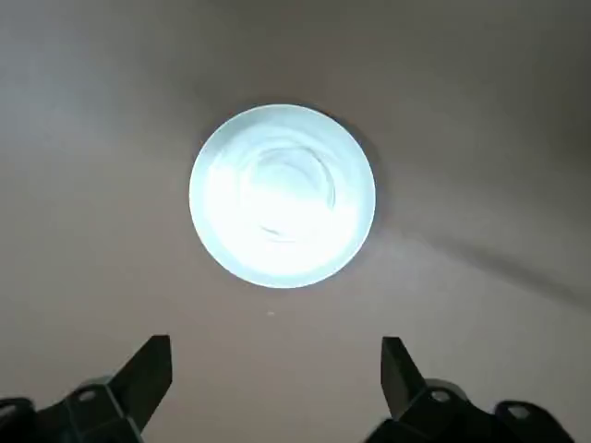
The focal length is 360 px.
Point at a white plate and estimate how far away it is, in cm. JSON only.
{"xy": [282, 188], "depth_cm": 36.8}
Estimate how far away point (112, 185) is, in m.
0.38
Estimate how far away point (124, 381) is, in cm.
10.7
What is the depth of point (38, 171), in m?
0.38
